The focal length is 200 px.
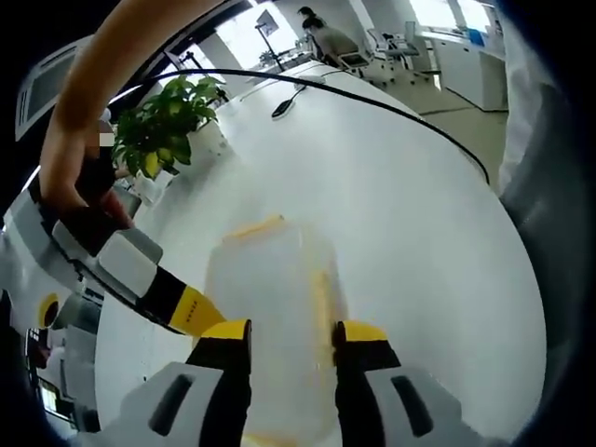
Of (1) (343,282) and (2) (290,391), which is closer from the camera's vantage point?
(2) (290,391)

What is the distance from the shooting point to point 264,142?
0.456 meters

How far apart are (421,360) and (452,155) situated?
0.889 feet

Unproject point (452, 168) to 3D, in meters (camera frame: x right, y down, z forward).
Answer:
(0.216, -0.086, 0.196)

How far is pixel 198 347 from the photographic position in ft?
0.226

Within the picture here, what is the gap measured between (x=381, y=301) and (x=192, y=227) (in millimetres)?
383

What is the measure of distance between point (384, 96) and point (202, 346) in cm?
55.6

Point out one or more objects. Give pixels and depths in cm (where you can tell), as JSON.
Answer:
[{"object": "potted plant", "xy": [167, 121], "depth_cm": 35.9}, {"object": "cable", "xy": [308, 84]}, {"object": "clear container", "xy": [276, 325]}]

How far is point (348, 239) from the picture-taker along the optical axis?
216 millimetres

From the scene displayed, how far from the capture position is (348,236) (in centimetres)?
21.9

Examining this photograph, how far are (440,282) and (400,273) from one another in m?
0.043

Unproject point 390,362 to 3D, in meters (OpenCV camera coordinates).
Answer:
(0.040, 0.055, 0.062)

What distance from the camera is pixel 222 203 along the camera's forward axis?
15.00 inches

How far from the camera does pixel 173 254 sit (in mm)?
369

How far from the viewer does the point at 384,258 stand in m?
0.186

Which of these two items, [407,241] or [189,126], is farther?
[189,126]

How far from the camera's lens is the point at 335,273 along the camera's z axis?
20.1cm
